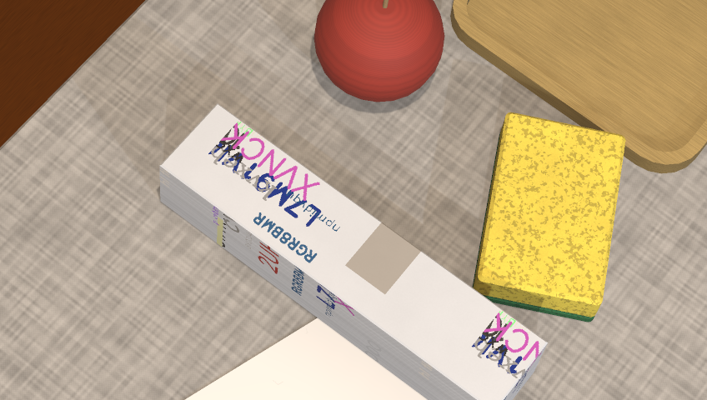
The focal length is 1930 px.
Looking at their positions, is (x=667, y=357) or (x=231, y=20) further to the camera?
(x=231, y=20)

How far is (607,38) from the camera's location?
3.464ft

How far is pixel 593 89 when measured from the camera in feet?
3.417

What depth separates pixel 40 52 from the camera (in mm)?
1765

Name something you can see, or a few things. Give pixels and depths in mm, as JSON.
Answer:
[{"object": "box", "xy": [345, 265], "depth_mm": 941}]

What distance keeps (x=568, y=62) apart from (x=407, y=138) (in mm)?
101

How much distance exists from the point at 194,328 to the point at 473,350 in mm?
143

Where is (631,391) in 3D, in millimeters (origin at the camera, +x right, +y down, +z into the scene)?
(140, 97, 973)

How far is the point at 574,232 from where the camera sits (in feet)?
3.212

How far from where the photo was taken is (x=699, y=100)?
104.4 centimetres

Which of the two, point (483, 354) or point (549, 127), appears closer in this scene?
point (483, 354)

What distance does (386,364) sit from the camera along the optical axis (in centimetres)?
96.0

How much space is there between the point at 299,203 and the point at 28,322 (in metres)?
0.148

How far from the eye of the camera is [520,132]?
100.1cm

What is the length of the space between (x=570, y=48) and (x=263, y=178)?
7.95 inches

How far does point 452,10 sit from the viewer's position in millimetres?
1050

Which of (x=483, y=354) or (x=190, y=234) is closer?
(x=483, y=354)

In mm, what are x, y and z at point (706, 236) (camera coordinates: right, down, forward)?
(186, 19, 1013)
